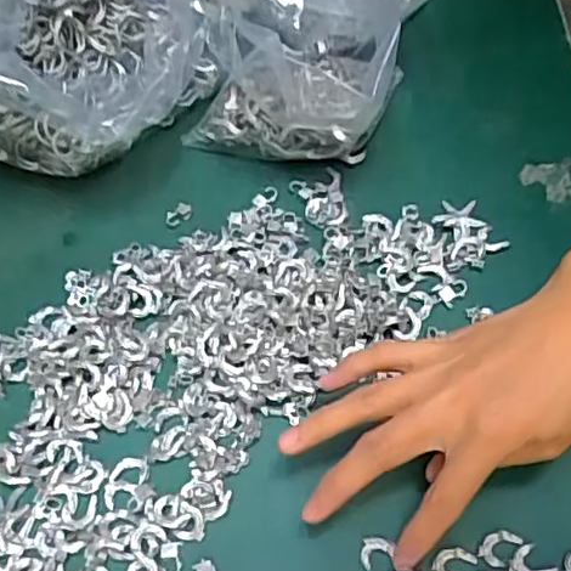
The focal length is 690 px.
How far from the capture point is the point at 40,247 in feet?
1.418

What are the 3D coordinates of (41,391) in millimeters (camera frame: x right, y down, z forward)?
(-127, 57, 369)

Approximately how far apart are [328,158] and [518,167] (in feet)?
0.374

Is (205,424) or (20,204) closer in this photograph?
(205,424)

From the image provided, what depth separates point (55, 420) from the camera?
35.8 cm

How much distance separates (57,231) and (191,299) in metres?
0.104

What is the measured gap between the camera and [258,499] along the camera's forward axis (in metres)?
0.327

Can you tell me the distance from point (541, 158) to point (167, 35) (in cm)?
23.2

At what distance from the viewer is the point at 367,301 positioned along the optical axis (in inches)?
14.81

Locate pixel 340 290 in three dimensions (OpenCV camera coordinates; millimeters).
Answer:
(31, 4, 383)

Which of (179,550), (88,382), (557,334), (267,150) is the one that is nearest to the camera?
(557,334)

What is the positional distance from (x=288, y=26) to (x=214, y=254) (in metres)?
0.130

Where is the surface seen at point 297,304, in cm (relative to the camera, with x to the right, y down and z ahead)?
(0.7, 1.1, 37.7)

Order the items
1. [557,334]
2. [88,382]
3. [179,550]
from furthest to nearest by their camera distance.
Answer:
[88,382] → [179,550] → [557,334]

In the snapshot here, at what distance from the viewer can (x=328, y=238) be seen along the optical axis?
406 mm

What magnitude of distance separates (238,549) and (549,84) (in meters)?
0.365

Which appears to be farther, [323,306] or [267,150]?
[267,150]

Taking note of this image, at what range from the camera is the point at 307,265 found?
0.395 metres

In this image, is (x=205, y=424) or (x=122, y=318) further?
(x=122, y=318)

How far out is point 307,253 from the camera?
40.3 cm

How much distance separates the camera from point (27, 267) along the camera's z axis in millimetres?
425

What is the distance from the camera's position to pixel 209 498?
32.4 cm

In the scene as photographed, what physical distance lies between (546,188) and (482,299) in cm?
8.9
